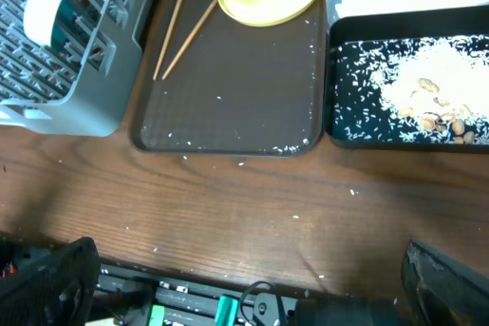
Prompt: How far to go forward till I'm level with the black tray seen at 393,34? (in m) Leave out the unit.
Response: 0.382

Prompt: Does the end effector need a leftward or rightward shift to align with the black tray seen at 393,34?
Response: right

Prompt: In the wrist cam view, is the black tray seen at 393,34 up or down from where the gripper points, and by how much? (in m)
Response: up by 0.045

